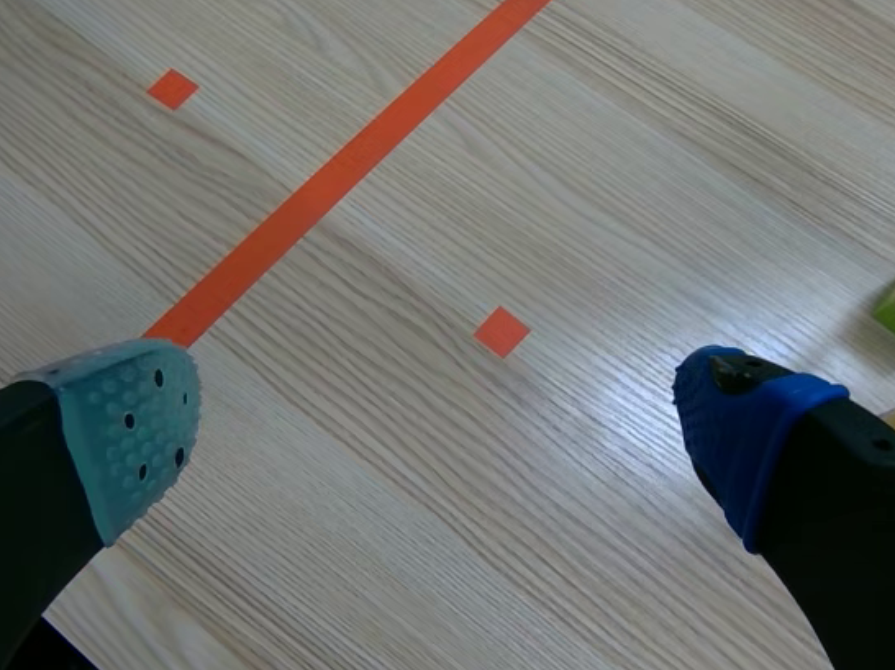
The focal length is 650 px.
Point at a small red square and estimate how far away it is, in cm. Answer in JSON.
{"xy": [504, 331], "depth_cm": 31.5}
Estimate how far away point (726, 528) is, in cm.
29.3
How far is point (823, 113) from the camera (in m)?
0.389
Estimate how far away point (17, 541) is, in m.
0.076
